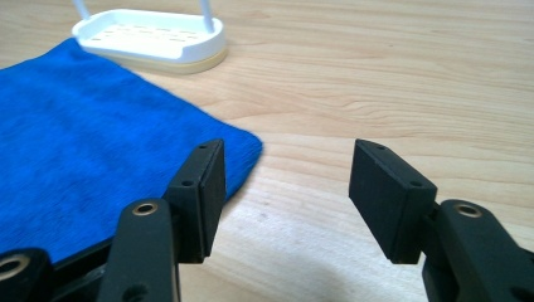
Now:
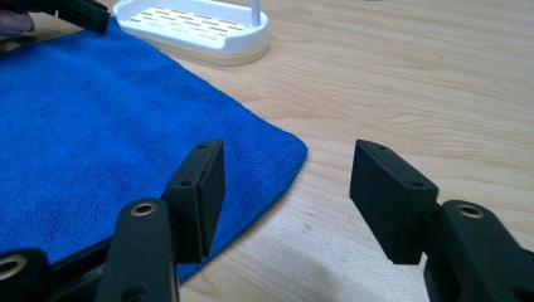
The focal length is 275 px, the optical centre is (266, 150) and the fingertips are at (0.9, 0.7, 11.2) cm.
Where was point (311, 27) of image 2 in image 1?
[268, 29]
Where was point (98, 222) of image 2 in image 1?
[61, 234]
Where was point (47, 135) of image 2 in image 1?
[10, 157]
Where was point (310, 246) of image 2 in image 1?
[265, 232]
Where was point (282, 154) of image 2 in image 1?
[237, 150]
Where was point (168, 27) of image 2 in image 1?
[128, 42]
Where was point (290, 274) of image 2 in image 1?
[246, 261]
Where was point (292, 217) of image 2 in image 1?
[249, 208]
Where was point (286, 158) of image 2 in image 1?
[240, 154]
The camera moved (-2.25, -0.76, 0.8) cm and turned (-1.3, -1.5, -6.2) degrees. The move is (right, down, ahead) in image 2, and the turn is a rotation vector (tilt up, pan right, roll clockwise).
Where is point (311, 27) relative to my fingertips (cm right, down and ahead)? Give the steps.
Match in image 1: (268, 29)
Lens distortion: small
Without the rotation = (268, 29) rotated by (1.3, 1.5, 6.2) degrees = (289, 23)
Disparity in x = 289 − 311 = -22 px
Pixels from centre = 289 − 266 = 23 px
Depth = (focal length × move right − pixels from centre × move ahead) / disparity = (275 × (-2.25) − 23 × 0.8) / (-22) = (-618.75 − 18.4) / (-22) = -637.15 / (-22) = 29.0 cm
Right of the camera ≈ 4.8 cm
Down from the camera ≈ -13.2 cm
From the fingertips = (right, down, depth) − fingertips = (4.8, -13.2, 29.0) − (0.9, 0.7, 11.2) = (3.9, -13.9, 17.8) cm
Between the fingers? no
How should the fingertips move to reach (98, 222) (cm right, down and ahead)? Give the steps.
Match in image 1: (61, 234)
Lens distortion: small
Without the rotation = (61, 234) rotated by (1.3, 1.5, 6.2) degrees = (66, 204)
Disparity in x = 66 − 98 = -32 px
Pixels from centre = 66 − 266 = -200 px
Depth = (focal length × move right − pixels from centre × move ahead) / disparity = (275 × (-2.25) − (-200) × 0.8) / (-32) = (-618.75 − (-160)) / (-32) = -458.75 / (-32) = 14.3 cm
Right of the camera = (x − centre x) × depth / focal length = (98 − 266) × 14.3 / 275 = -8.7 cm
Down from the camera = (y − centre y) × depth / focal length = (222 − 150) × 14.3 / 275 = 3.7 cm
From the fingertips = (right, down, depth) − fingertips = (-8.7, 3.7, 14.3) − (0.9, 0.7, 11.2) = (-9.6, 3.0, 3.1) cm
Between the fingers? no
